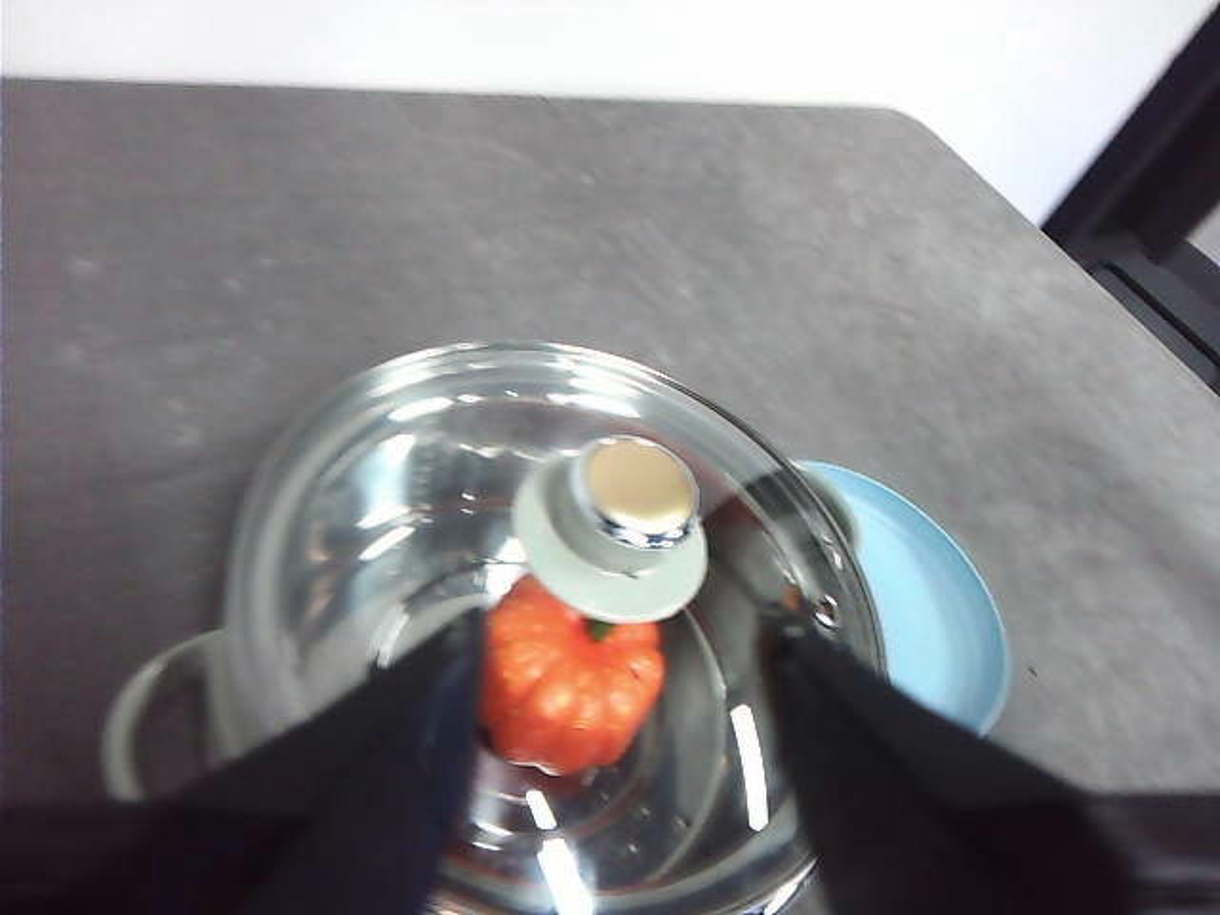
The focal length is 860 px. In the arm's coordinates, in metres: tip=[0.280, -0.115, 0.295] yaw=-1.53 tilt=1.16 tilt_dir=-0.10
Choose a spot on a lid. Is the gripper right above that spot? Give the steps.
Lid: at (384, 528)
Where the gripper would land: below the image
Offset right in the image ≈ -0.046 m
Offset up in the image ≈ 0.158 m
Image right, in the arm's axes = (cos(yaw), sin(yaw)) = (cos(-1.53), sin(-1.53)) = (0.041, -0.999)
Image up, in the arm's axes = (-sin(yaw), cos(yaw)) = (0.999, 0.041)
Move = offset right × image right + offset up × image up = -0.046 × (0.041, -0.999) + 0.158 × (0.999, 0.041) = (0.156, 0.052) m
Target = tip + move = (0.280, -0.115) + (0.156, 0.052) = (0.436, -0.063) m
Distance to move = √(0.156² + 0.052²) = 0.164 m
Lined up (within 0.02 m)? 0.164 ≥ 0.02, so no
